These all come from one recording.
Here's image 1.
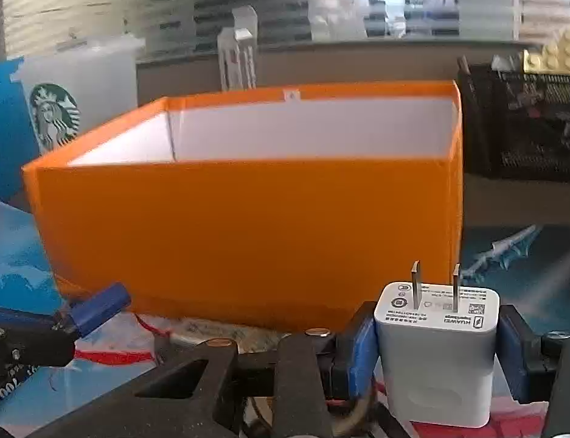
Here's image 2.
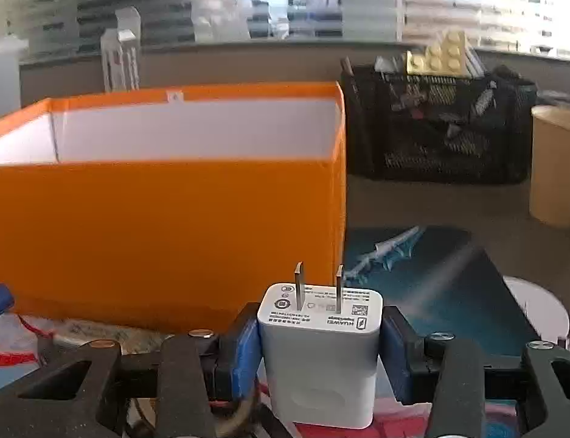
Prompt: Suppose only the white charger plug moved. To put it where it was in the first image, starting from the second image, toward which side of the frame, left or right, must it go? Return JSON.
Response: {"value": "right"}

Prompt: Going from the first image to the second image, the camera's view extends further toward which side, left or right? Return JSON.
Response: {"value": "right"}

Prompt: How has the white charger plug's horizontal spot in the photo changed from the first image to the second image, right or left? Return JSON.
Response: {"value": "left"}

